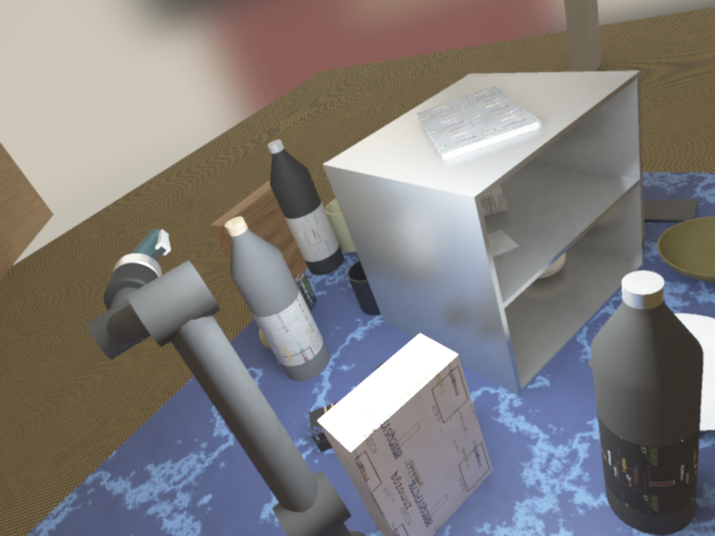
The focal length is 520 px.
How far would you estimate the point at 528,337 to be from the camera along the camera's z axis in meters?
0.821

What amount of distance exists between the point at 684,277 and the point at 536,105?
0.381 metres

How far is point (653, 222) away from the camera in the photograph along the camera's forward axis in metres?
0.961

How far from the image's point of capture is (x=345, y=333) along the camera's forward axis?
0.988 m

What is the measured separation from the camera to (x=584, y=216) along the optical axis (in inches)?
29.70

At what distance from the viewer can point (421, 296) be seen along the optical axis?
2.626 feet

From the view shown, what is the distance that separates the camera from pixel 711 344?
0.705 m

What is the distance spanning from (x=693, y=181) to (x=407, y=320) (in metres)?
0.647

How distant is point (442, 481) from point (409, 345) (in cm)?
16.8

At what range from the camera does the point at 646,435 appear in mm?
462

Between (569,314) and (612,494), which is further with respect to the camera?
(569,314)

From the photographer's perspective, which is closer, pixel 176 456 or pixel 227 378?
pixel 227 378

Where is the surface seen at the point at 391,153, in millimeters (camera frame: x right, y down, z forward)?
(49, -167, 751)

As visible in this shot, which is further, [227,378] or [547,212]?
[547,212]

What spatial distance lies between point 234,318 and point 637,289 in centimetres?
237.1

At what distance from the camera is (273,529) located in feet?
2.295

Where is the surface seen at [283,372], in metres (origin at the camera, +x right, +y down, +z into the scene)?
(-0.136, 0.192, 0.955)
